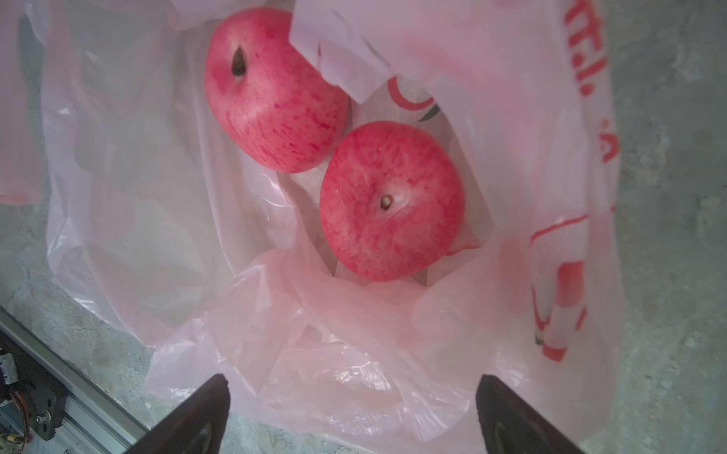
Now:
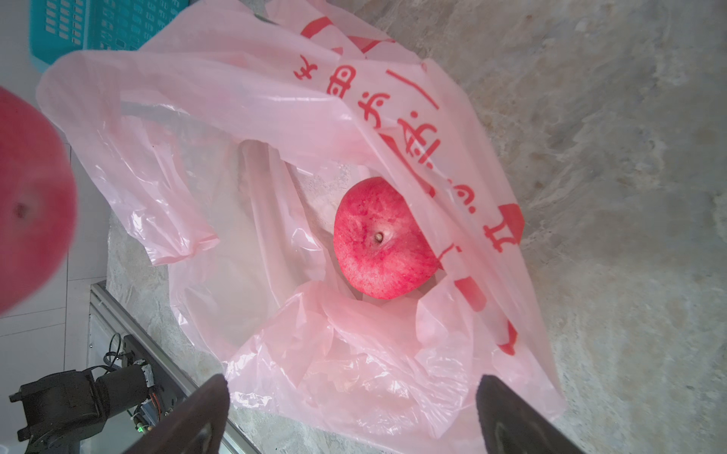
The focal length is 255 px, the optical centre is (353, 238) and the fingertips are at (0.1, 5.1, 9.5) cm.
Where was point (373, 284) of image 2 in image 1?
[373, 262]
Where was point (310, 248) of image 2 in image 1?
[276, 203]
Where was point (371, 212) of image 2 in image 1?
[387, 165]
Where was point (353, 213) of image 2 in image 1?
[362, 163]
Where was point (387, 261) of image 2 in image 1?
[398, 235]
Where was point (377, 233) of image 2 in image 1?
[385, 197]
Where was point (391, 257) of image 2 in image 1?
[404, 230]
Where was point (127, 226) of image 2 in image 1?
out of view
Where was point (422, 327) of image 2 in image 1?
[423, 317]
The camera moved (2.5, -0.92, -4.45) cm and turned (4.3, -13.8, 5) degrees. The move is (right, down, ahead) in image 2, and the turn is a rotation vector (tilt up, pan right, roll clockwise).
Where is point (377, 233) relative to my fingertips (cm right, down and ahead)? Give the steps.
In image 1: (385, 197)
Lens distortion: small
Corrected for the turn = (385, 197) rotated by (-4.3, 13.8, -5) degrees = (447, 209)
Shift in x = 447 − 377 = 70 px
Pixels from centre = 447 − 353 = 94 px
Depth = (focal length × move right − pixels from centre × move ahead) / shift = (255 × 2.5 − 94 × (-4.45)) / 70 = (637.5 − (-418.3)) / 70 = 1055.8 / 70 = 15.1 cm
Right of the camera = (x − centre x) × depth / focal length = (377 − 353) × 15.1 / 255 = 1.4 cm
Down from the camera = (y − centre y) × depth / focal length = (233 − 238) × 15.1 / 255 = -0.3 cm
Offset = (right, down, depth) − fingertips = (1.4, -0.3, 15.1) − (0.1, 5.1, 9.5) = (1.3, -5.4, 5.6) cm
Between the fingers? no
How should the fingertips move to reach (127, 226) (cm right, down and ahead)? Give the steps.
In image 1: out of view, so can't triangulate
Estimated depth ≈ 17.6 cm
Right of the camera = (x − centre x) × depth / focal length = (127 − 353) × 17.6 / 255 = -15.6 cm
Down from the camera = (y − centre y) × depth / focal length = (226 − 238) × 17.6 / 255 = -0.8 cm
Offset = (right, down, depth) − fingertips = (-15.6, -0.8, 17.6) − (0.1, 5.1, 9.5) = (-15.7, -5.9, 8.1) cm
Between the fingers? no
